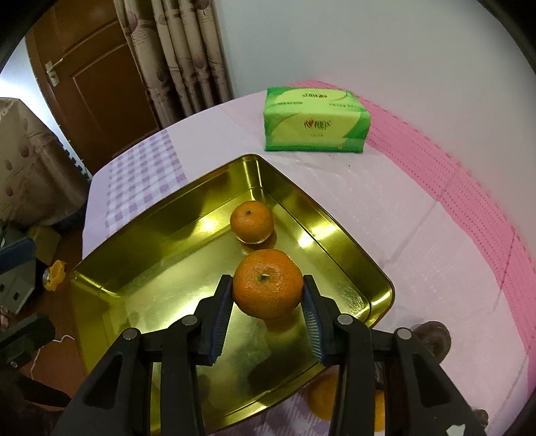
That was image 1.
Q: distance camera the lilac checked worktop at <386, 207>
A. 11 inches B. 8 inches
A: B
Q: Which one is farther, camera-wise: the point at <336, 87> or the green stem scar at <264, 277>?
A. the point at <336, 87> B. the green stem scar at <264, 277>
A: A
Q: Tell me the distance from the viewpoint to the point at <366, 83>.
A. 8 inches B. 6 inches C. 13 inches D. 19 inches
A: C
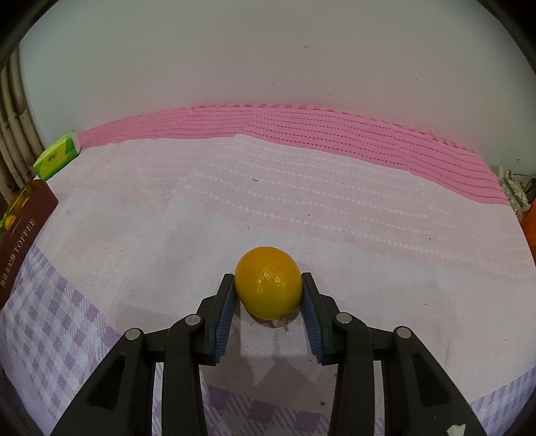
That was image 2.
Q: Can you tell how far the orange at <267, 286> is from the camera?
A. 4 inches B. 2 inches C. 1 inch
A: A
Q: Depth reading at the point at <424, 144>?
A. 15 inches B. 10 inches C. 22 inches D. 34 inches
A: B
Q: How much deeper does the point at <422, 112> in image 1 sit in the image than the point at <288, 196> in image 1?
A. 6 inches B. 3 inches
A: B
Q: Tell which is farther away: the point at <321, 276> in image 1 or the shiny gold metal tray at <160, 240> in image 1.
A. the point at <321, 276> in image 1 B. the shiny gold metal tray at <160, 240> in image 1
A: B
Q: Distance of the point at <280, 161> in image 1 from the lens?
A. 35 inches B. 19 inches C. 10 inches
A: C
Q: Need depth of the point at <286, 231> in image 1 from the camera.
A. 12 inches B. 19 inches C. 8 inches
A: C
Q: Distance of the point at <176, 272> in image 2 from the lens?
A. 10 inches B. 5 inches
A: B
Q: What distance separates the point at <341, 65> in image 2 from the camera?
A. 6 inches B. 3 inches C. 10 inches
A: C
